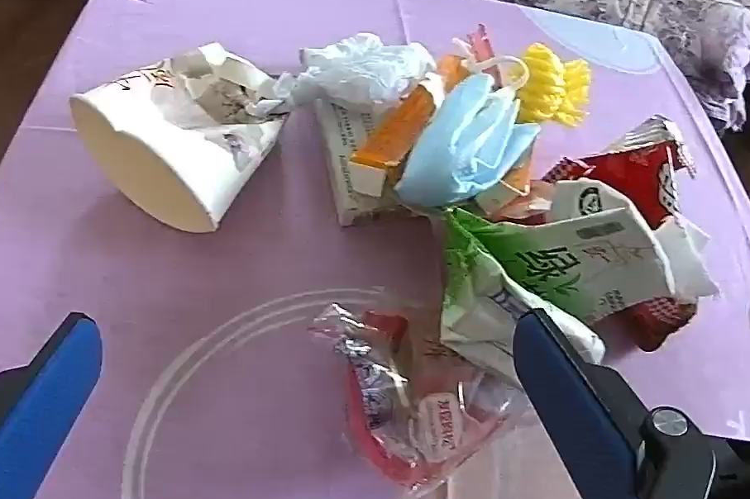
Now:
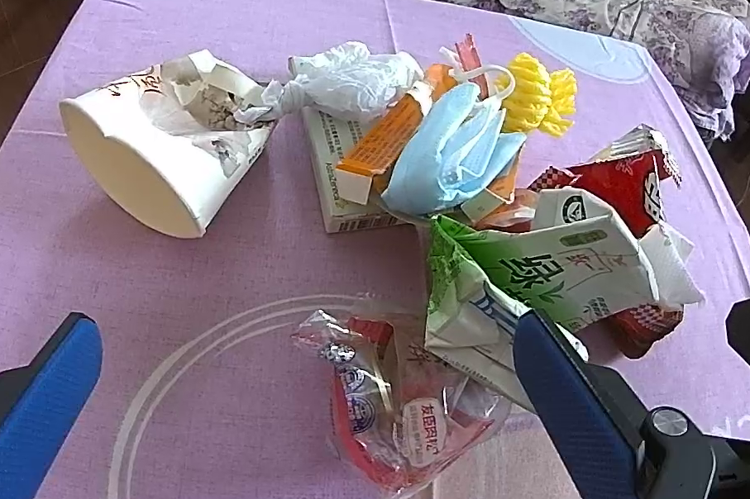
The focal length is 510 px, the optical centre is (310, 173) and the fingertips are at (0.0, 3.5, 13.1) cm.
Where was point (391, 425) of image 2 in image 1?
[407, 420]
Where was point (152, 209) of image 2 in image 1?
[164, 204]
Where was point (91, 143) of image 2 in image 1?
[102, 138]
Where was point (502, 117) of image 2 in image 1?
[516, 108]
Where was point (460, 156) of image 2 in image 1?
[475, 148]
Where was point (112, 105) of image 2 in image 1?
[123, 99]
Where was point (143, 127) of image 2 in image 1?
[154, 121]
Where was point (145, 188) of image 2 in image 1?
[157, 183]
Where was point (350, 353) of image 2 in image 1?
[365, 347]
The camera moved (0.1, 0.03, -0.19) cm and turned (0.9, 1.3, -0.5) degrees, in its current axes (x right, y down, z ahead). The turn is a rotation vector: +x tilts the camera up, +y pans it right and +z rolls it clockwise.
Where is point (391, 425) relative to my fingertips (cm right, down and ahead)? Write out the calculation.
In image 1: (407, 420)
Lens distortion: too large to triangulate
Estimated depth ~ 14.0 cm
Right of the camera ~ 2.4 cm
Down from the camera ~ 7.6 cm
From the fingertips = (right, down, depth) - fingertips = (2.4, 7.6, 14.0) - (0.0, 3.5, 13.1) = (2.4, 4.1, 0.9) cm
Between the fingers? no
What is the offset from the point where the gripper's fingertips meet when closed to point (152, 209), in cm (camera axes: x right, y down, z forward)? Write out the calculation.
In image 1: (164, 204)
Lens distortion: small
Corrected for the turn = (164, 204) rotated by (-0.9, -1.3, 0.5) degrees = (151, 211)
Shift in y = 211 - 209 = 2 px, too small to triangulate
Estimated depth ~ 21.4 cm
Right of the camera ~ -6.9 cm
Down from the camera ~ 1.6 cm
From the fingertips = (right, down, depth) - fingertips = (-6.9, 1.6, 21.4) - (0.0, 3.5, 13.1) = (-6.9, -1.9, 8.3) cm
Between the fingers? no
